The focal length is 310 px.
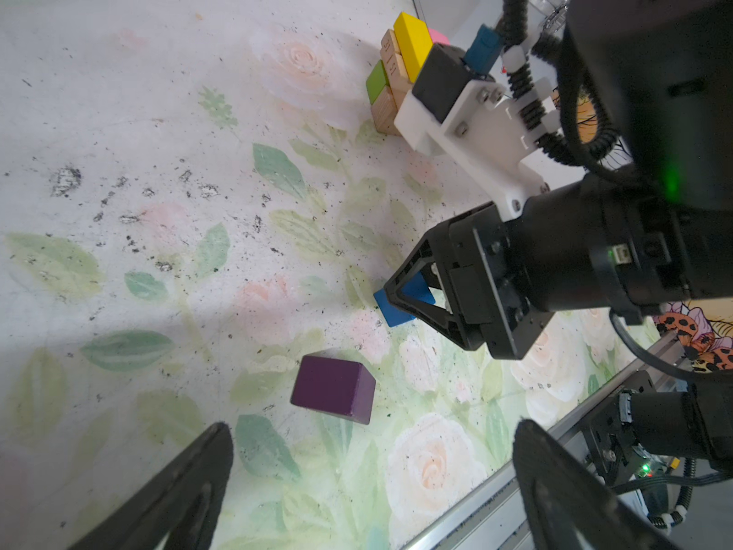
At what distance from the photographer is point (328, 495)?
19.3cm

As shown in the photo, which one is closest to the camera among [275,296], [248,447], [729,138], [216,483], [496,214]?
[729,138]

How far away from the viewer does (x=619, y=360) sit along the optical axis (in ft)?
1.386

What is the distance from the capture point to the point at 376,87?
1.029 ft

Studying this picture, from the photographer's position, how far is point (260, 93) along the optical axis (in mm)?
256

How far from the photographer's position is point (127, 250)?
0.179 metres

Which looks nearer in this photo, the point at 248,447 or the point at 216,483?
the point at 216,483

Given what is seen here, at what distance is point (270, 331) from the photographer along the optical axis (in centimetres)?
20.4

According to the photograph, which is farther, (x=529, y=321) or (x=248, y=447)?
(x=248, y=447)

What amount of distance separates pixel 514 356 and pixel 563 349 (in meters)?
0.284

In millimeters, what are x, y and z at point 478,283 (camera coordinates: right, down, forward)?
(51, 3, 140)

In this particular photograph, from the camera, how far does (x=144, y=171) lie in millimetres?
195

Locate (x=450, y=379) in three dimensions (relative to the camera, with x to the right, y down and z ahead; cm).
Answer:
(7.2, 8.3, 26.5)

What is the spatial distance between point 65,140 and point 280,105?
0.473 ft

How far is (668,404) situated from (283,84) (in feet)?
1.648

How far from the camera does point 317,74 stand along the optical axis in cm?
29.7

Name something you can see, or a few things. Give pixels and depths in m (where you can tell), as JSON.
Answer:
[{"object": "purple block", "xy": [332, 387], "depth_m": 0.193}, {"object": "blue block", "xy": [396, 318]}]

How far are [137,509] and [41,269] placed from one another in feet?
0.513
